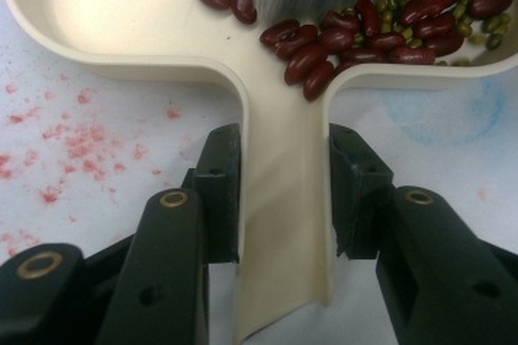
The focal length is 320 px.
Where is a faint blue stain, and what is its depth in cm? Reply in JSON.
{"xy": [449, 116], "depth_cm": 11.3}
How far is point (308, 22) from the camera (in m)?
0.108
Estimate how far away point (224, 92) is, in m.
0.106
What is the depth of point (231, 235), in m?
0.080
